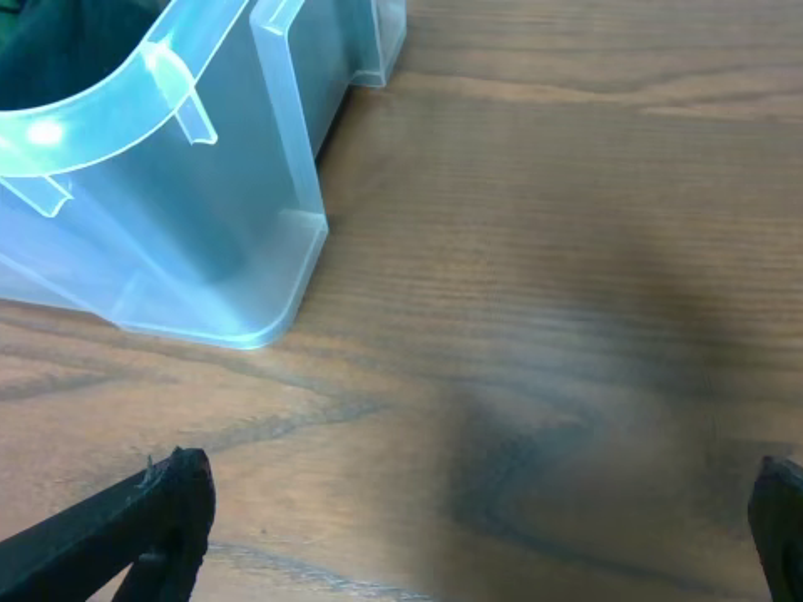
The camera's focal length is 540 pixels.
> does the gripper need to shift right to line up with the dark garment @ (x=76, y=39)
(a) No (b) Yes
a
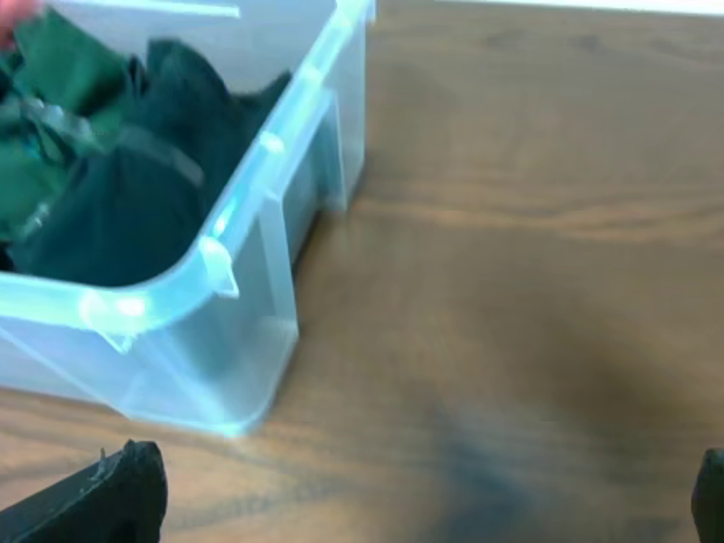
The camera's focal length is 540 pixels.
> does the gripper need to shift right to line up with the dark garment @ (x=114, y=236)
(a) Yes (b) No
b
